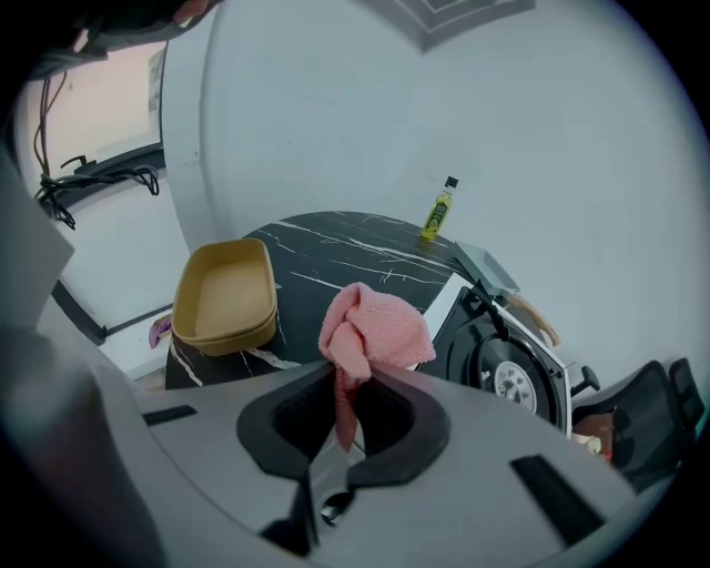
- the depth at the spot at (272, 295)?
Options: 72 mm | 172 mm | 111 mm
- 172 mm
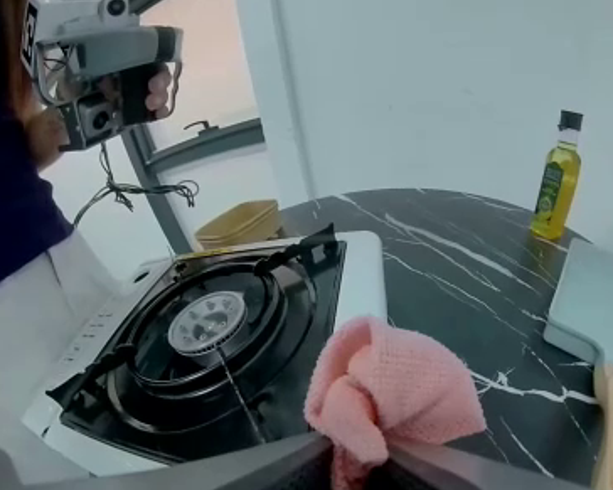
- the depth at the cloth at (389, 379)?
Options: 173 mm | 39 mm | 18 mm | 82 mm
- 82 mm
